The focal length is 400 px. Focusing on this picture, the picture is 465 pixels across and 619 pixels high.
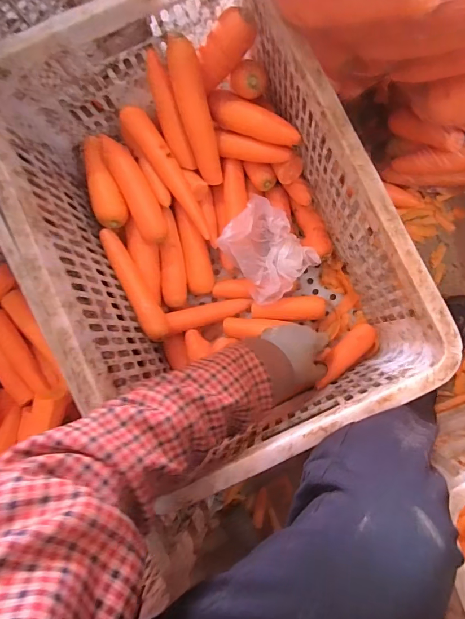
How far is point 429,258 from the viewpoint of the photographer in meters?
0.64

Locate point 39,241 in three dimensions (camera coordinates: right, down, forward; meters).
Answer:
(-0.198, -0.072, 0.438)

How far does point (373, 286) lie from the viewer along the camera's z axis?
1.669 feet

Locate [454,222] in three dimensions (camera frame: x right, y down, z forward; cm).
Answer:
(38.3, -14.9, 63.4)

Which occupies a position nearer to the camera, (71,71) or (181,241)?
(71,71)

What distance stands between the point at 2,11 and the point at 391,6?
0.49 m

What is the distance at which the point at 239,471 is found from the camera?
15.17 inches

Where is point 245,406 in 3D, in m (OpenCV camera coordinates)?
(0.015, 0.091, 0.379)

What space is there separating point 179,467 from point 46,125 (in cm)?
48.6

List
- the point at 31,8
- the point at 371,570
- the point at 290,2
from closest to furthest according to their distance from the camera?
the point at 371,570
the point at 290,2
the point at 31,8

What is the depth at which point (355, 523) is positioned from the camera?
9.71 inches

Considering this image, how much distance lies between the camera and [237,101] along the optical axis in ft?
1.77

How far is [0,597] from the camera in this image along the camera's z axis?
205 millimetres

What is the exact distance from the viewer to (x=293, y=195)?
1.962ft

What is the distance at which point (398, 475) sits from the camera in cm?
26.1

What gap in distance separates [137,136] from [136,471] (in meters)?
0.45

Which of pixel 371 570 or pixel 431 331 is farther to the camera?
pixel 431 331

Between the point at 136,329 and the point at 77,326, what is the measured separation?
147 mm

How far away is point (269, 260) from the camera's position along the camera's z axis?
23.80 inches

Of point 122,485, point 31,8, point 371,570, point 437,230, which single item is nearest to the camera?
point 371,570

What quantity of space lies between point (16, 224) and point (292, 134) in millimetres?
347

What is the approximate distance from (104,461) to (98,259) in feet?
1.10

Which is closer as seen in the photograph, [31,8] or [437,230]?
[31,8]
